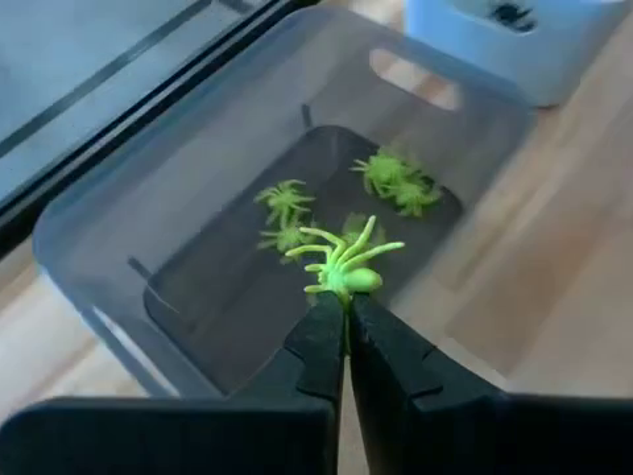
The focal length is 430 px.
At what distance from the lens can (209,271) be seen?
25.2 cm

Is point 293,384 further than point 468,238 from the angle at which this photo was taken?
No

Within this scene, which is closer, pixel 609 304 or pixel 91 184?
pixel 91 184

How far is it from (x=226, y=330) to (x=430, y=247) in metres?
0.124

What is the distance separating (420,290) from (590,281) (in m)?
0.091

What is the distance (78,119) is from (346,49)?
1543mm

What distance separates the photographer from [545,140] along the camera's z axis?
280 millimetres

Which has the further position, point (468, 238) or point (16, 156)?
point (16, 156)

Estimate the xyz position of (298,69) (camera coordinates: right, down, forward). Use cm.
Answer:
(-1.1, -10.1, 25.7)

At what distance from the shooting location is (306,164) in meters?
0.282

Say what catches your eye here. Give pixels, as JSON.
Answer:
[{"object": "lime-green spider", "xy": [344, 260]}]

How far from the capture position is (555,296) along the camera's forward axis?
0.230 metres

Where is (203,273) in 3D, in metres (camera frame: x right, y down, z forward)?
(-0.067, 0.022, 0.252)

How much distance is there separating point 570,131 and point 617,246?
8.5 centimetres

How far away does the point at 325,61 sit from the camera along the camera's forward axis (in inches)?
10.20

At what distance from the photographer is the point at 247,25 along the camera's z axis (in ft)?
1.107

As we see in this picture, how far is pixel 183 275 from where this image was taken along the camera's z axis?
25.2 centimetres

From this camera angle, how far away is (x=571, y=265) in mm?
237
